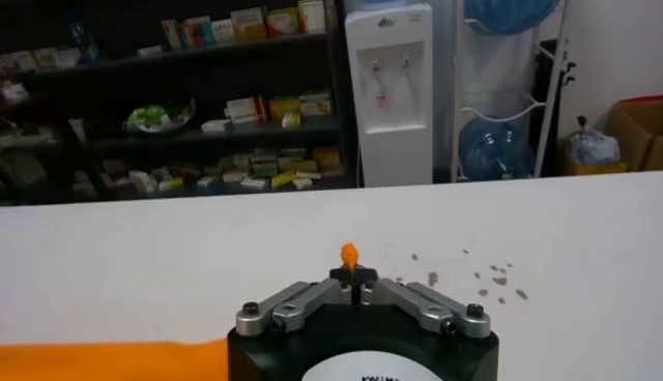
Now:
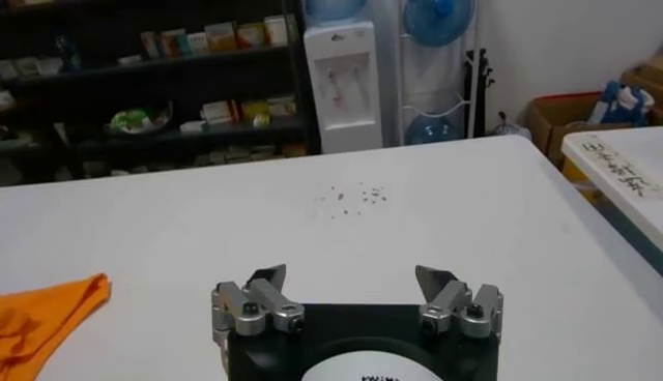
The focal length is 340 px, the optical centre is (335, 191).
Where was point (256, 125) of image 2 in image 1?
[285, 126]
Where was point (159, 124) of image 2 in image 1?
[179, 123]
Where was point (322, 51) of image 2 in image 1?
[366, 39]
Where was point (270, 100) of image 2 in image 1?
[302, 97]
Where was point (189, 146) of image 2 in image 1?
[211, 148]
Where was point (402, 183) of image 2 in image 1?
[549, 264]
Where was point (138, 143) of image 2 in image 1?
[157, 143]
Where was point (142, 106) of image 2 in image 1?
[162, 101]
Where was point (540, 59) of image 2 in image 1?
[635, 51]
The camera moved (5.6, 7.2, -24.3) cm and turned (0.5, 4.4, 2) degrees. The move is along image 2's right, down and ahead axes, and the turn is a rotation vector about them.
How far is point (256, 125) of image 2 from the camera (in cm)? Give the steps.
Same point in image 1: (285, 126)
Lens distortion: small
Without the rotation = (285, 126) rotated by (-0.5, -4.4, -2) degrees = (256, 130)
Parallax in y = 130 − 125 = 5 px, too small to triangulate
Estimated depth ≈ 175.6 cm
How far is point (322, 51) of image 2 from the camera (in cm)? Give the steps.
Same point in image 1: (366, 39)
Lens distortion: small
Without the rotation = (366, 39) rotated by (-0.5, -4.4, -2) degrees = (335, 43)
Parallax in x = 335 − 322 = 13 px
Pixels from centre = 335 − 335 = 0 px
Depth = (focal length × move right − pixels from centre × move ahead) / parallax = (340 × 5.6 − 0 × (-24.3)) / 13 = (1904 − 0) / 13 = 1904 / 13 = 146.5 cm
